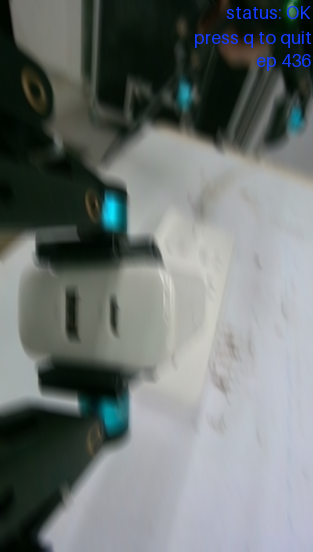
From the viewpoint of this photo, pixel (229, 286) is 13 inches away.
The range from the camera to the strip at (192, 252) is 12 inches.
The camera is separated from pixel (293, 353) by 11 inches.
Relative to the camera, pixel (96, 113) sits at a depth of 83 inches.
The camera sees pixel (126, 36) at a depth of 68 inches.
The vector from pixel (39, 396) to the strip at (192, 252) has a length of 8 inches.
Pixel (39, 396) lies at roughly 8 inches from the camera.
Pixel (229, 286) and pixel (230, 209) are 6 inches apart.
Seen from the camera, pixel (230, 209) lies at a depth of 17 inches.
